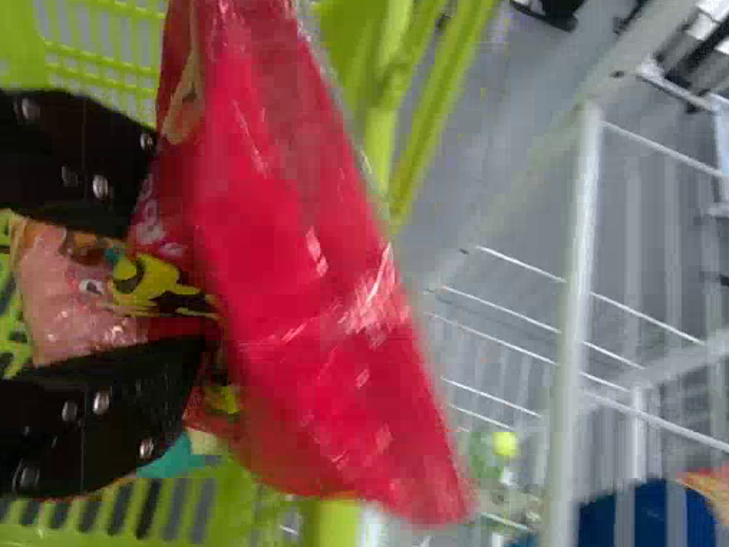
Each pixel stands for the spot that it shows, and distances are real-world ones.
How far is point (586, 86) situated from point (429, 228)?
1153 millimetres

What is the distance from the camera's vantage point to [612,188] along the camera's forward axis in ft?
5.949

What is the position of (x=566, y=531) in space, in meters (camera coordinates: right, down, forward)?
(0.071, 0.092, 0.193)

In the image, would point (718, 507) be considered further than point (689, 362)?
No

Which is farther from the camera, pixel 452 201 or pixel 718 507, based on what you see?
pixel 452 201

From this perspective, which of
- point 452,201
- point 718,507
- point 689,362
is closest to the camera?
point 718,507

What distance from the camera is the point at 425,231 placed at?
1.458 m

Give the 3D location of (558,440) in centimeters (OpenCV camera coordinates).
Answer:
(7.4, 6.4, 21.0)

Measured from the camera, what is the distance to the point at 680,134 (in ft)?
6.472

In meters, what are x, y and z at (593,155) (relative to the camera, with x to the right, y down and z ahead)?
(0.121, -0.063, 0.295)

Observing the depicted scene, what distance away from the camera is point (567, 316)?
0.240m

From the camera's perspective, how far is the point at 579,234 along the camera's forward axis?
26.4 centimetres

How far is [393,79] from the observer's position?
0.227m

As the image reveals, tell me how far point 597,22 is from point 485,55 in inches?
24.26

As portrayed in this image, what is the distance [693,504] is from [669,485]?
14 mm

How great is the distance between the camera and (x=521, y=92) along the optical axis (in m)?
1.804

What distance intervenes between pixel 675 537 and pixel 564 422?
11.1 centimetres

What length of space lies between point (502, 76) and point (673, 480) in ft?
5.684

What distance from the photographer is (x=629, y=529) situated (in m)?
0.280

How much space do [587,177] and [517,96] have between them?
1.630 meters

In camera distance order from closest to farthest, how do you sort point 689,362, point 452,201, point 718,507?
1. point 718,507
2. point 689,362
3. point 452,201

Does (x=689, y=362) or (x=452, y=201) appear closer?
(x=689, y=362)

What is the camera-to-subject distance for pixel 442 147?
5.216 ft
